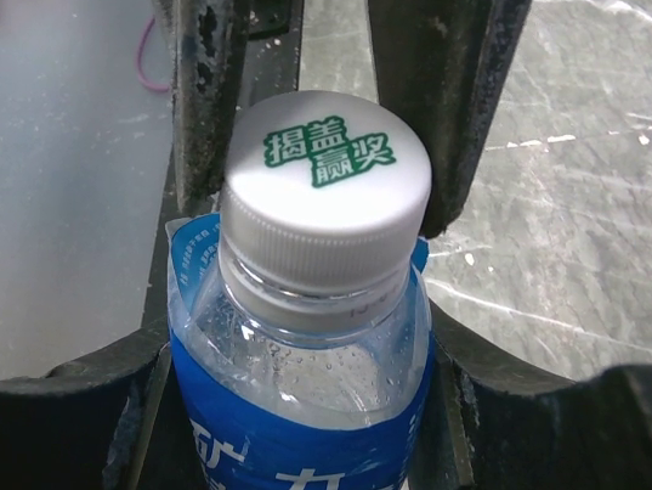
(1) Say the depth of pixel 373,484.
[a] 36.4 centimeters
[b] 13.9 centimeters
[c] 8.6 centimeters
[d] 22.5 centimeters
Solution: c
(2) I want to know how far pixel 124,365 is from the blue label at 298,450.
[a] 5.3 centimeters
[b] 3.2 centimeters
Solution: b
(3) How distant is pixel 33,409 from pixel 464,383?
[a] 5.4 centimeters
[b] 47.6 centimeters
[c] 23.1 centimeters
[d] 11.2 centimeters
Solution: a
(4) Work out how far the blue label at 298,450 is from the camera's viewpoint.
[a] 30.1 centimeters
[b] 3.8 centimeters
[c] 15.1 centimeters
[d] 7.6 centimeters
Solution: d
